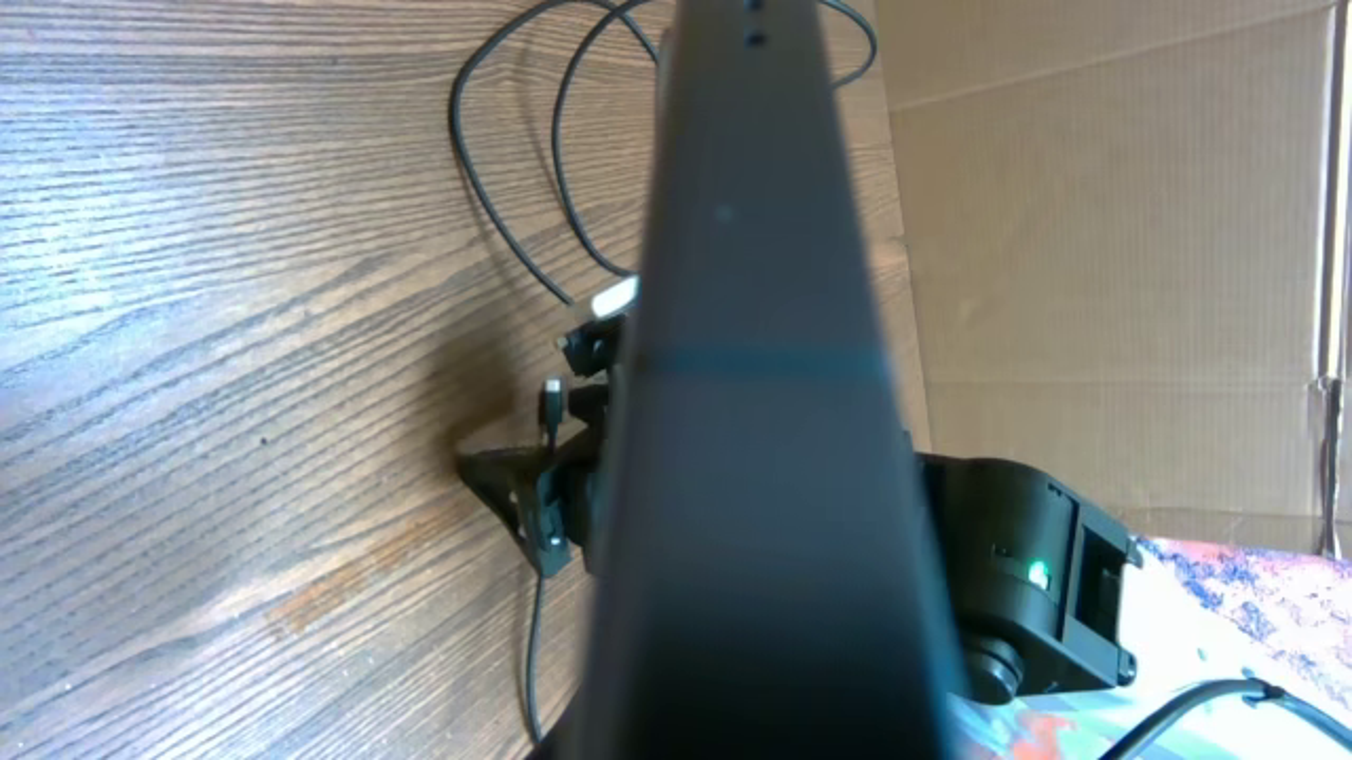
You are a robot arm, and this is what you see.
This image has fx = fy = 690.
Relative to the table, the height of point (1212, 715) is 0.328 m.
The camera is 0.325 m above the table.
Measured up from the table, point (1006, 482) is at 0.264 m.
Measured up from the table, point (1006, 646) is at 0.270 m.
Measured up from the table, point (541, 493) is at 0.088 m.
